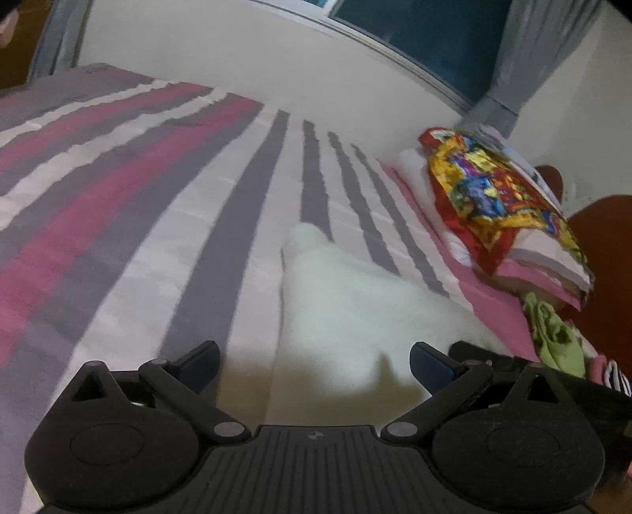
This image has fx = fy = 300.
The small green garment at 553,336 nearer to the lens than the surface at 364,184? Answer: Yes.
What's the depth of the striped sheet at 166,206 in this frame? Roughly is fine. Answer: 29 cm.
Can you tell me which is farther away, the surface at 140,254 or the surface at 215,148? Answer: The surface at 215,148.
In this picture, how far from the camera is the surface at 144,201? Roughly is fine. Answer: 28 cm.
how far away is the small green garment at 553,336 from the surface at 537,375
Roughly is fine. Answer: 62 cm.
